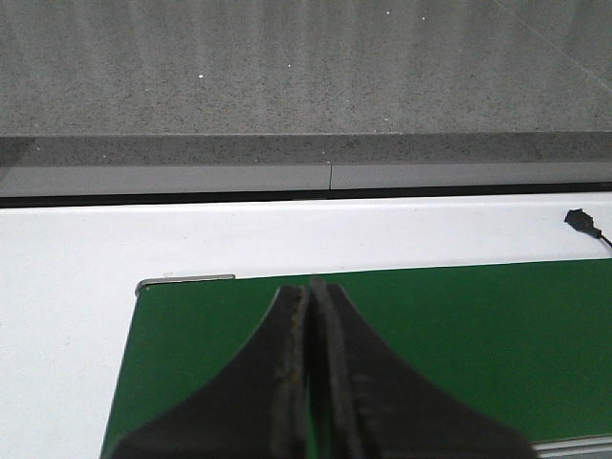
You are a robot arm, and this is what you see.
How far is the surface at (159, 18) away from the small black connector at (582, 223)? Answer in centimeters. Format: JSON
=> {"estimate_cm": 70.3}
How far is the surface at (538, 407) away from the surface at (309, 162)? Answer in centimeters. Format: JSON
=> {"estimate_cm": 33.7}
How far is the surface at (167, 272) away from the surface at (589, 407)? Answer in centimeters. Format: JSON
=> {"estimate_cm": 37.9}
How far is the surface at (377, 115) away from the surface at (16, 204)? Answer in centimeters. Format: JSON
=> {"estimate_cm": 44.1}
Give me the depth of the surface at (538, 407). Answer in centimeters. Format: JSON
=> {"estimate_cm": 30.8}
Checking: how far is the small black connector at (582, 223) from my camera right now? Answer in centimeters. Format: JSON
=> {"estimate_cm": 55.0}
